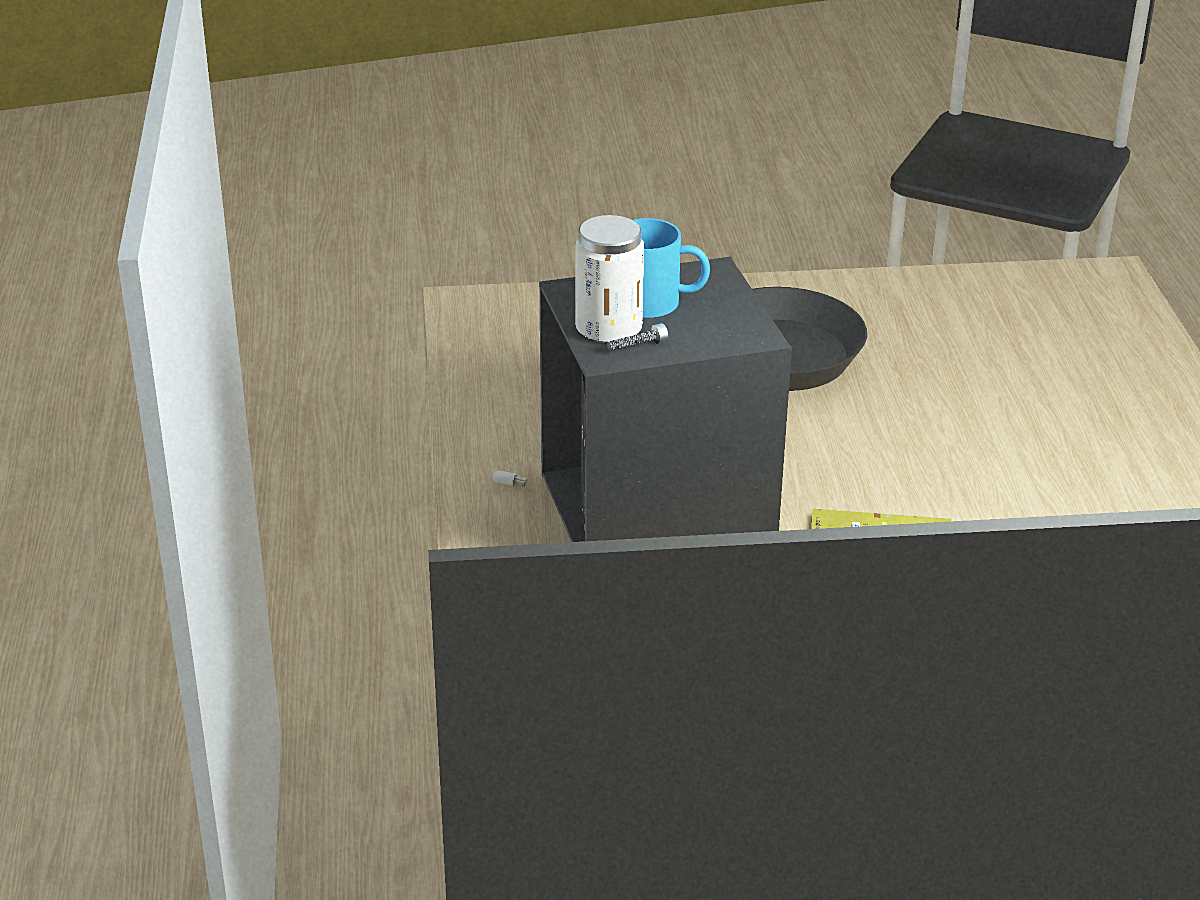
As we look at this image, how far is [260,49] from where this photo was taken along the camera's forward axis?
586.3cm

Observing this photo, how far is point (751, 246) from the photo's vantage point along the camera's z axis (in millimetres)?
5087

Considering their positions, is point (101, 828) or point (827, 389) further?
point (101, 828)

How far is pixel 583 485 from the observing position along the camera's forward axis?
8.421 feet

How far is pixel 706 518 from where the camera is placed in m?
2.519

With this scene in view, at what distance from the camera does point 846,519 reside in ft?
8.523

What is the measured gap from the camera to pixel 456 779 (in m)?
2.190

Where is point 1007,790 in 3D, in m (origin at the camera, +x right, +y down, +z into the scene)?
(0.457, 0.382, 2.283)

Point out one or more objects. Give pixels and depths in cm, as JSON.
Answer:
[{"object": "jar", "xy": [609, 278], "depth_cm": 235.8}]

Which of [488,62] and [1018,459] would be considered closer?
[1018,459]

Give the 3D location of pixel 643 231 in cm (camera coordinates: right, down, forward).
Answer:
(5.3, -26.7, 248.3)

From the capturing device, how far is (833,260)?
503.1cm

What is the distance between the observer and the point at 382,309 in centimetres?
482.1

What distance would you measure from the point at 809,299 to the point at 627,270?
71.1 centimetres

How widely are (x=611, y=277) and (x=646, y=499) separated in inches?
11.40

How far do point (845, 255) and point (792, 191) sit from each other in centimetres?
35.8

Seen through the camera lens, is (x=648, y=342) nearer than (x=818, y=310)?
Yes

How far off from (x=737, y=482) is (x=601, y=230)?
1.199 feet
